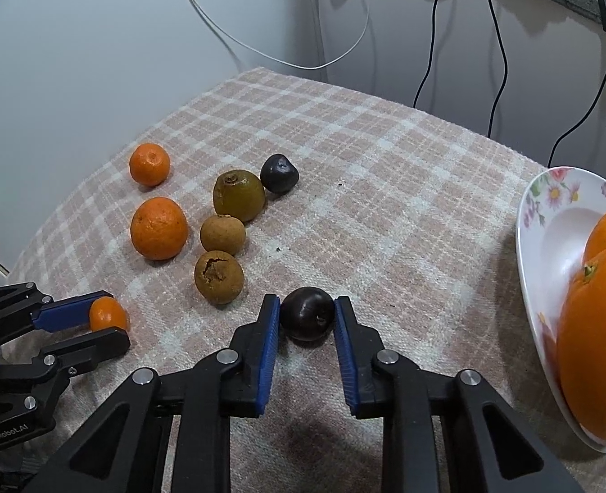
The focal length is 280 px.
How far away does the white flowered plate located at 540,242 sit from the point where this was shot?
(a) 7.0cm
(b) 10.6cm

(b) 10.6cm

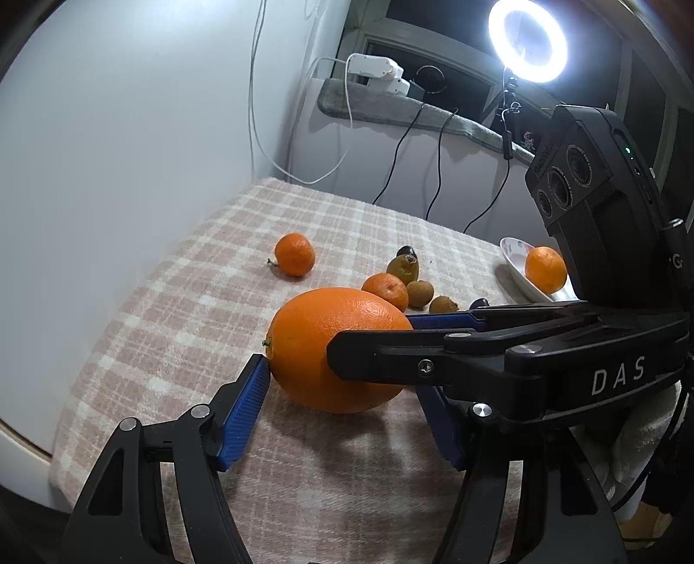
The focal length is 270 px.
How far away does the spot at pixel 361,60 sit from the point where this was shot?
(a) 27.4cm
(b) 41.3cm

(b) 41.3cm

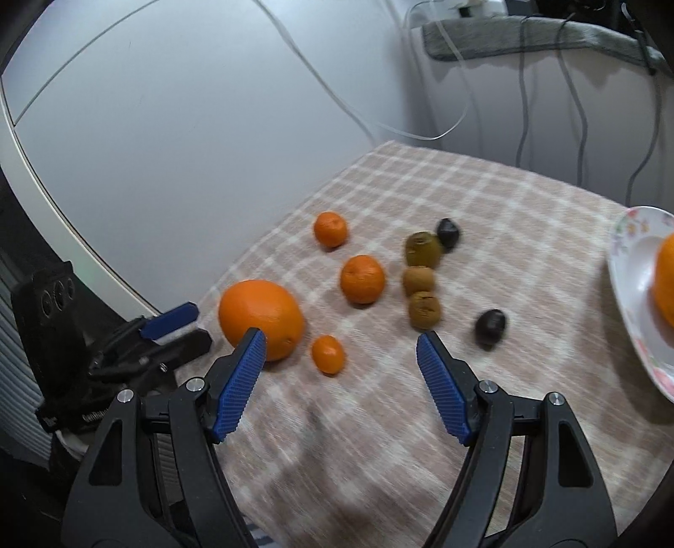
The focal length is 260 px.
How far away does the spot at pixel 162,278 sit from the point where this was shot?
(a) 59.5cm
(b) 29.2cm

(b) 29.2cm

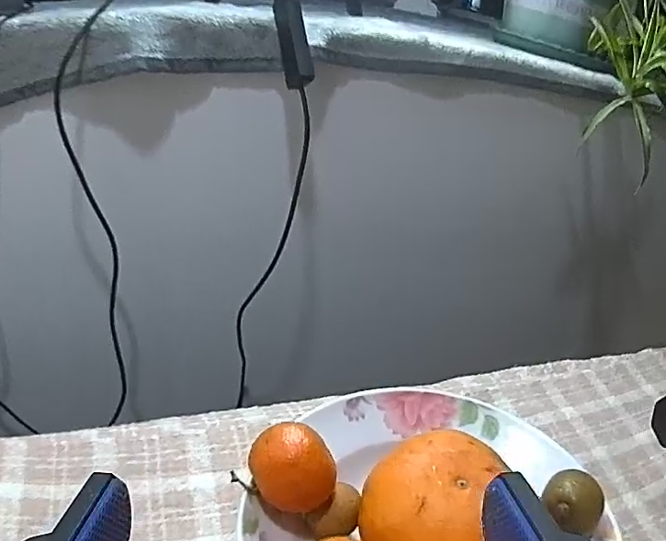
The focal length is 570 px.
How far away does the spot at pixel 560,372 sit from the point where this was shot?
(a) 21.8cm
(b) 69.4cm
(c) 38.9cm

(c) 38.9cm

